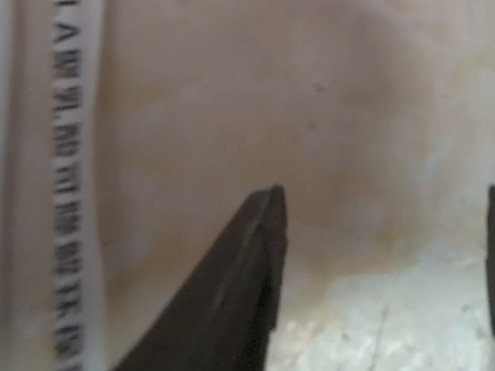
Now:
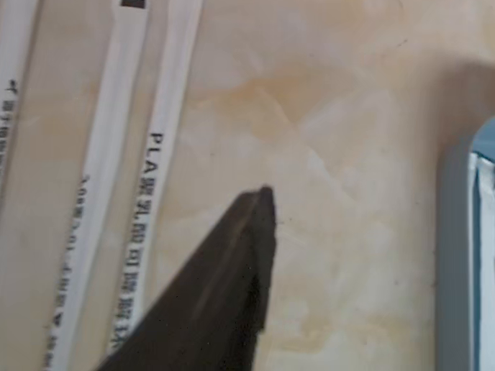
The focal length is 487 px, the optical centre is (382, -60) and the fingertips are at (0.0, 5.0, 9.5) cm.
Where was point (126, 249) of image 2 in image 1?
[50, 168]
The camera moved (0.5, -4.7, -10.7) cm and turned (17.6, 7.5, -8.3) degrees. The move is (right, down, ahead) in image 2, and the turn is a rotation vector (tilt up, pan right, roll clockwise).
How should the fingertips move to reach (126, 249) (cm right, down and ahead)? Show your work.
Same point in image 1: (50, 168)
Lens distortion: small
Corrected for the turn = (50, 168) rotated by (-17.6, -7.5, 8.3) degrees = (-204, 357)
Parallax in x = -204 - 126 = -330 px
Pixels from centre = -204 - 382 = -586 px
Depth = (focal length × move right - pixels from centre × move ahead) / parallax = (487 × 0.5 - (-586) × (-10.7)) / (-330) = (243.5 - 6270.2) / (-330) = -6026.7 / (-330) = 18.3 cm
Right of the camera ≈ -9.7 cm
Down from the camera ≈ 10.9 cm
Offset = (right, down, depth) - fingertips = (-9.7, 10.9, 18.3) - (0.0, 5.0, 9.5) = (-9.7, 5.9, 8.8) cm
Between the fingers? no
